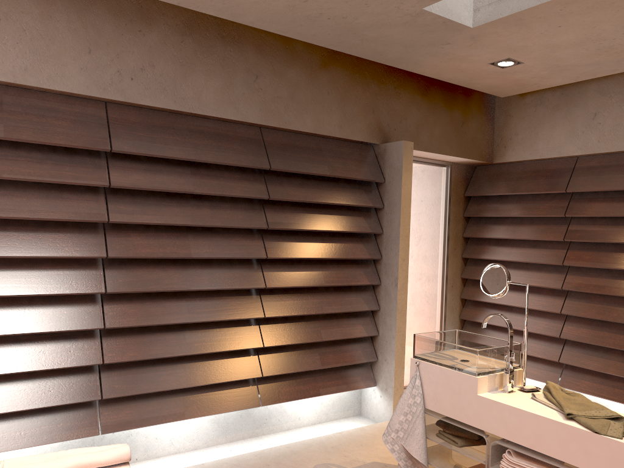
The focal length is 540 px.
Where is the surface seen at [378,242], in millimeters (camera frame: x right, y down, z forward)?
(496, 62, 4051)

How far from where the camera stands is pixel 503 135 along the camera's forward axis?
4.76 m

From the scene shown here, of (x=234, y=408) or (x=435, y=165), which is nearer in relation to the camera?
(x=234, y=408)

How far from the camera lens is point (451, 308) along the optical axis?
4.95 metres

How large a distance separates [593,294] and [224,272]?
279cm

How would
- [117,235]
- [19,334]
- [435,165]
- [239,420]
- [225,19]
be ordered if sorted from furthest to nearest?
[435,165] → [239,420] → [225,19] → [117,235] → [19,334]

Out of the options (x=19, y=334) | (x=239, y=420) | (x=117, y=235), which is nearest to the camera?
(x=19, y=334)

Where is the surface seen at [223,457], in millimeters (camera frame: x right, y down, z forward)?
(-534, 1359, 3280)

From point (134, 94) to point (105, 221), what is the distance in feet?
2.42

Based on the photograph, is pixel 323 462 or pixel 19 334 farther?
pixel 323 462

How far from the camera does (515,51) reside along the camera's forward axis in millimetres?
3383

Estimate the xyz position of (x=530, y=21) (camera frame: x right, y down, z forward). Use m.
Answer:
(1.17, -1.14, 2.90)

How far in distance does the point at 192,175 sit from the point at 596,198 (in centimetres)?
298

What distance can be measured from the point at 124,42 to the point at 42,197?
96 cm

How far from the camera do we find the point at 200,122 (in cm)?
330

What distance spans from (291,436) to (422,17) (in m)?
2.75

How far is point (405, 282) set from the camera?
3.91m

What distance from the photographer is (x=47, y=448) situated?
9.50 ft

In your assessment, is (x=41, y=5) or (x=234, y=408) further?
(x=234, y=408)

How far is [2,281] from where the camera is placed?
263cm

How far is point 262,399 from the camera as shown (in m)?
3.47

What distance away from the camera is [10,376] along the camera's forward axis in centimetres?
270

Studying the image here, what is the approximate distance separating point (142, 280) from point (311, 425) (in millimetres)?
1701
